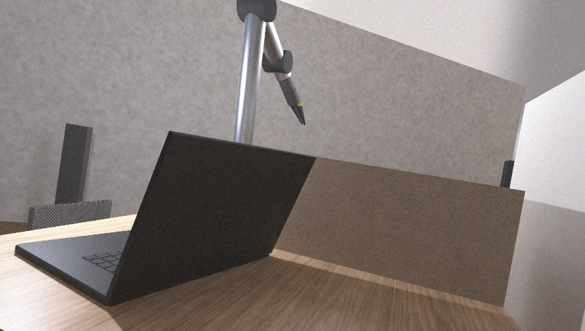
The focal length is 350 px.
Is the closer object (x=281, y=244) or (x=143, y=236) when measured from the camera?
(x=143, y=236)

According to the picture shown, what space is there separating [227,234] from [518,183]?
98.2 cm

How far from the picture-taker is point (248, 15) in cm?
113.6

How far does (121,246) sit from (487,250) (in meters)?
0.66

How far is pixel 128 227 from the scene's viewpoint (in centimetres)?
76.4

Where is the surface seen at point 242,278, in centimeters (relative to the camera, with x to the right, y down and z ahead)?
(-8.3, 18.7, 58.3)

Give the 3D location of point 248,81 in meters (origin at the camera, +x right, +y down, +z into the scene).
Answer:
(-0.144, -0.275, 1.153)

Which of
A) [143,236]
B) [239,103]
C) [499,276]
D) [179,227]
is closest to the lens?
[143,236]

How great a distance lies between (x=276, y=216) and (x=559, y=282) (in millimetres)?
608

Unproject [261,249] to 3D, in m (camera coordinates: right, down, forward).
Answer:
(-0.061, 0.162, 0.680)

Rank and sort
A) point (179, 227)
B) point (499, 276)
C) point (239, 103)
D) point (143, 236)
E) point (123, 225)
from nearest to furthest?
point (143, 236), point (179, 227), point (499, 276), point (123, 225), point (239, 103)

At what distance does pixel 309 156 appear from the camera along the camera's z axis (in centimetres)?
66.2

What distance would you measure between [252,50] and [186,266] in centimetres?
81.9

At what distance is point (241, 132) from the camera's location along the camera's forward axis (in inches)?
46.19

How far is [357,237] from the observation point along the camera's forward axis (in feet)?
2.41

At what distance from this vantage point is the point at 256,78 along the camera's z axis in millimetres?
1164

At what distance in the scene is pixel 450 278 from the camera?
68.0 cm

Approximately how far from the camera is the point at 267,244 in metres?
0.69

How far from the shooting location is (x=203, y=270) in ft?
1.80

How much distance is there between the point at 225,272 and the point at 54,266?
0.25 metres

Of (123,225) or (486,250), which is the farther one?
(123,225)

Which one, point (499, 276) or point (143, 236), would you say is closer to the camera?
point (143, 236)

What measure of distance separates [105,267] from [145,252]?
12.5 cm
